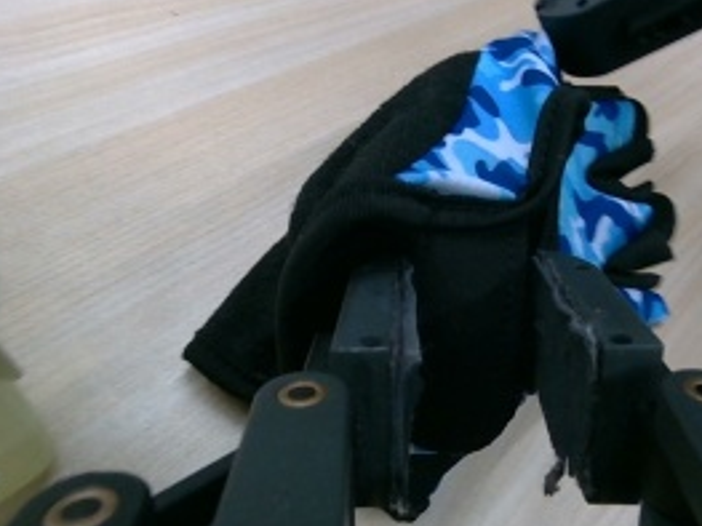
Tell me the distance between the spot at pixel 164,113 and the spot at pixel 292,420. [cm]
15.1
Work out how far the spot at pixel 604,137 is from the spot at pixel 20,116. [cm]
16.4
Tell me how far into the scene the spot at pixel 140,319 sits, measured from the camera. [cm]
15.5
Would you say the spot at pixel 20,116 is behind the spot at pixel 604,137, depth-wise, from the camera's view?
Yes.
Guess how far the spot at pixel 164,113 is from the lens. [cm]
19.0
